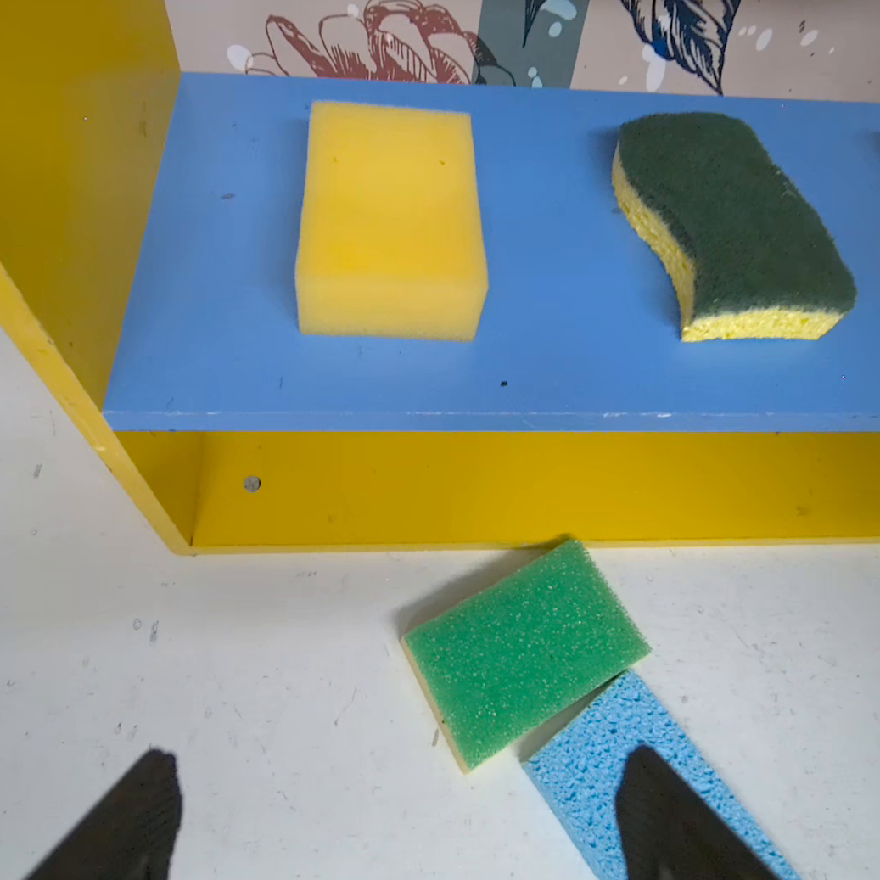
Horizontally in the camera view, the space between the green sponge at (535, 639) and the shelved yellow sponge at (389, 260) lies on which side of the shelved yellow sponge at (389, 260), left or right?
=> right
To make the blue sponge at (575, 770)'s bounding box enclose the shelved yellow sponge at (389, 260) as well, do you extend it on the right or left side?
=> left
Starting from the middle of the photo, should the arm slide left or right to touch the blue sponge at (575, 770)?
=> right
